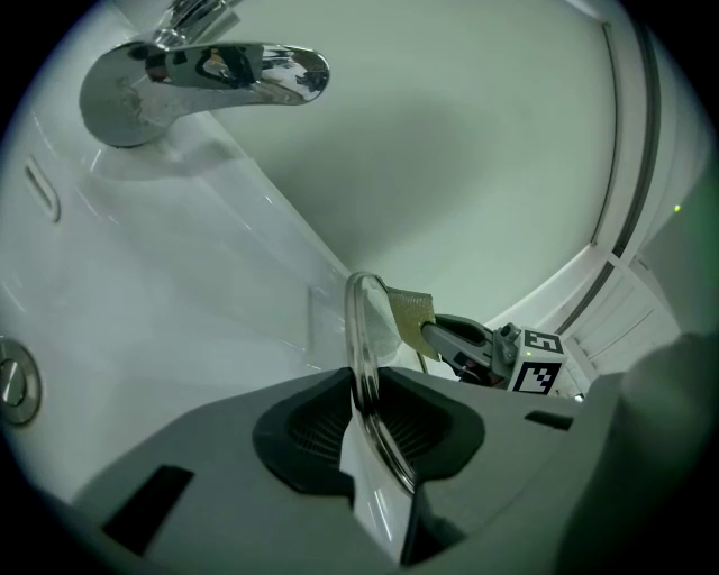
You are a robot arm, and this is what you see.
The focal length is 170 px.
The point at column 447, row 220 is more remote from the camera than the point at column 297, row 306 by one hundred eighty-eight millimetres.
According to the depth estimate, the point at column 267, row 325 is one hundred forty-eight millimetres from the camera.
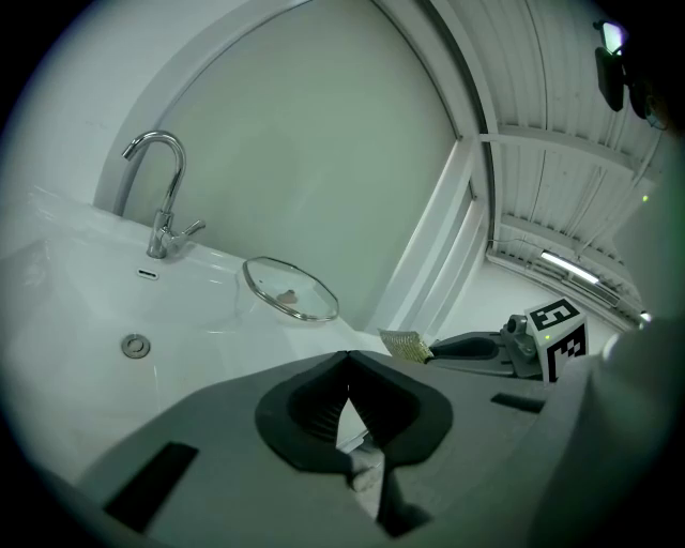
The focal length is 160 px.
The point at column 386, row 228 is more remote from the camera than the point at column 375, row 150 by two hundred ninety-five millimetres.
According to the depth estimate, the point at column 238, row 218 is five hundred fifteen millimetres from the camera.
